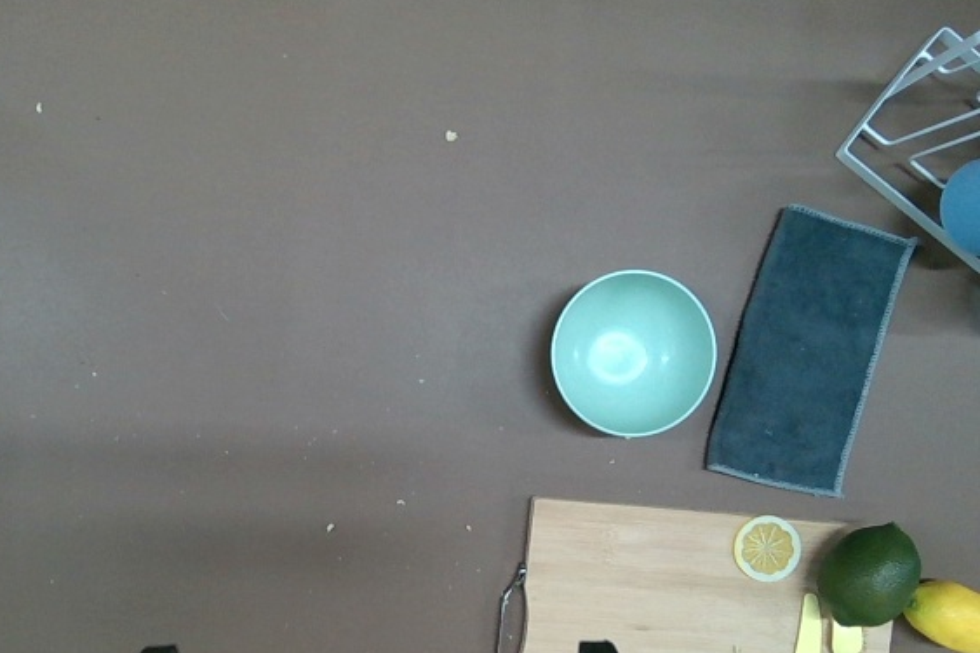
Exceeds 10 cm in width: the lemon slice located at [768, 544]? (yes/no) no
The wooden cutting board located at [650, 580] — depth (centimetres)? 58.0 cm
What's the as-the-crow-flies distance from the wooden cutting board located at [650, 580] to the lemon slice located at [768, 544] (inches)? 4.2 in
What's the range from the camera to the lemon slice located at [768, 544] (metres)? 0.577 m
